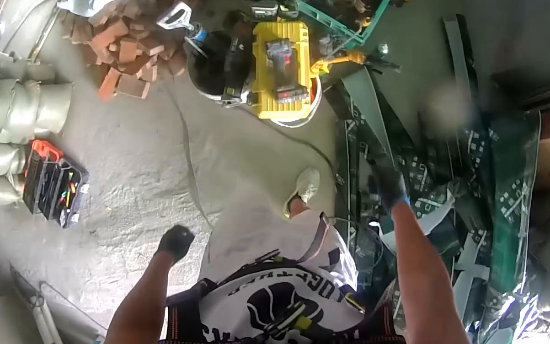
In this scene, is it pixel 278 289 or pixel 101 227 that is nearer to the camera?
pixel 278 289

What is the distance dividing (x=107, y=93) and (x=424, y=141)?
186.4cm

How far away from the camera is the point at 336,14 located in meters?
1.102

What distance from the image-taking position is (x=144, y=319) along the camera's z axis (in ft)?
1.175

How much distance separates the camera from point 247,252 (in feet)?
2.027

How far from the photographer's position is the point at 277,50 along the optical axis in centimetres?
89.6

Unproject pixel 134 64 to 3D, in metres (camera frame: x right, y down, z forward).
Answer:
(-0.773, -0.577, 1.325)

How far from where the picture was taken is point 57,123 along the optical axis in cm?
141.9

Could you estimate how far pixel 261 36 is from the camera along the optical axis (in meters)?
0.942

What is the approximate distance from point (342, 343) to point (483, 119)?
1.361m

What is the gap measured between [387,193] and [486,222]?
552 millimetres

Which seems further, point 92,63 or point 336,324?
point 92,63

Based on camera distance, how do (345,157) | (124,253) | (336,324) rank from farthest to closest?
(124,253) → (345,157) → (336,324)

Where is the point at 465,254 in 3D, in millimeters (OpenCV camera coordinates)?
(967, 444, 1142)

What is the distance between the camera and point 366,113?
124.4 centimetres

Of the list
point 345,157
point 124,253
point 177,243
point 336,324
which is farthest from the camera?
point 124,253

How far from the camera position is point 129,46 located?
4.172ft

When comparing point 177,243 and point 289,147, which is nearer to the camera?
point 177,243

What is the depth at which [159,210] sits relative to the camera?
60.52 inches

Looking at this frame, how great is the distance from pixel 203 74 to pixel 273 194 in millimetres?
696

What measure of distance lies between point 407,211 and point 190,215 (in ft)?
3.995

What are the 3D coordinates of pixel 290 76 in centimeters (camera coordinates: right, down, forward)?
(5.6, -32.9, 93.6)

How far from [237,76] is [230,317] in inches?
37.24
